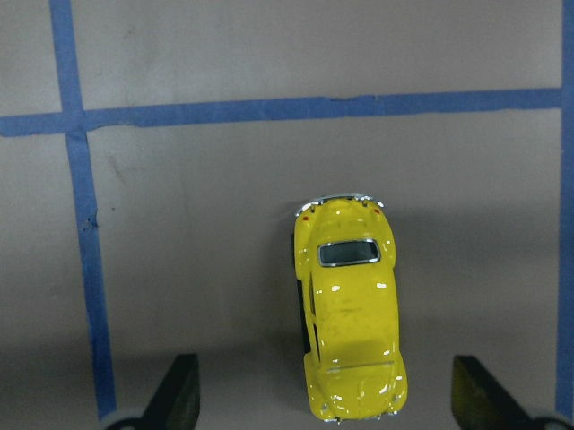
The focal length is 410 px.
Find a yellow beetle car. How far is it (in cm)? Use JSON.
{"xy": [343, 242], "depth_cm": 17.2}
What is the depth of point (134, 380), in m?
0.212
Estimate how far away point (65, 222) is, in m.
0.202
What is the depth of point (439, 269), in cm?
20.5
